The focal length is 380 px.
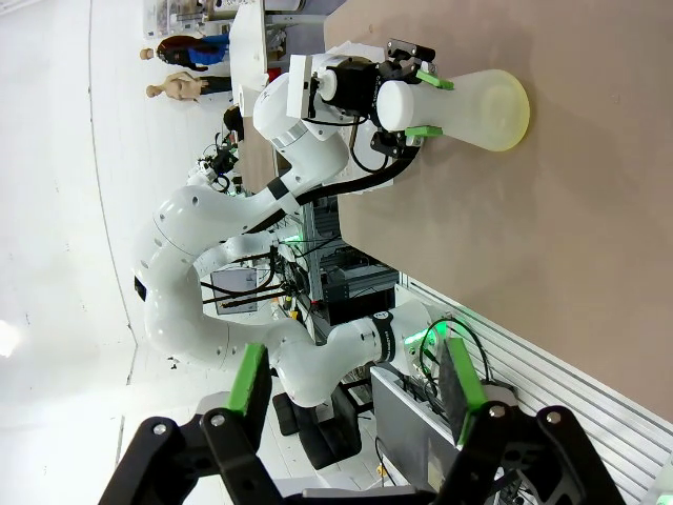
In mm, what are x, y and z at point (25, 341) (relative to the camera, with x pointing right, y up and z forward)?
(-4115, -1064, 3740)

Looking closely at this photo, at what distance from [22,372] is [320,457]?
447.8 cm

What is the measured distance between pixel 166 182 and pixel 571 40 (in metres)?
4.488

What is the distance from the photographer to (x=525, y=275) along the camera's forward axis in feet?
1.471

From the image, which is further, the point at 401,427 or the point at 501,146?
the point at 401,427

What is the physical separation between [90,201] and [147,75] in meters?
1.632

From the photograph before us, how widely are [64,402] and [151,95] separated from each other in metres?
3.831

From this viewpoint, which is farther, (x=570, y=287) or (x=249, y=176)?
(x=249, y=176)

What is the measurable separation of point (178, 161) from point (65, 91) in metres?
1.763

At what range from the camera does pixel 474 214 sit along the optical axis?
0.521 meters

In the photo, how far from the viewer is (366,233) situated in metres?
0.865

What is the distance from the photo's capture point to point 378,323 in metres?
0.875

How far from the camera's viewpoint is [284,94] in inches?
20.14

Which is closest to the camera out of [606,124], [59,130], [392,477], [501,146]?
[606,124]

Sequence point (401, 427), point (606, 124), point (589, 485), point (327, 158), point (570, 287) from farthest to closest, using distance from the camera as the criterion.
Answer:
point (401, 427), point (327, 158), point (570, 287), point (606, 124), point (589, 485)

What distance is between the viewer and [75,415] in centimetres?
345.3

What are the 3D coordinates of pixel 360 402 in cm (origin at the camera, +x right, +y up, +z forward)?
(14.5, -93.2, 239.5)

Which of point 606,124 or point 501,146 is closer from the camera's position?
point 606,124

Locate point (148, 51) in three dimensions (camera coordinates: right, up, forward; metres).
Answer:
(-2.237, 2.475, 3.647)

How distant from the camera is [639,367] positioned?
0.296m

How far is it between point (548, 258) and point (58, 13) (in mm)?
5509

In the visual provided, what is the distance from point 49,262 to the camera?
375.4 centimetres

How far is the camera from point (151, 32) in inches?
141.30
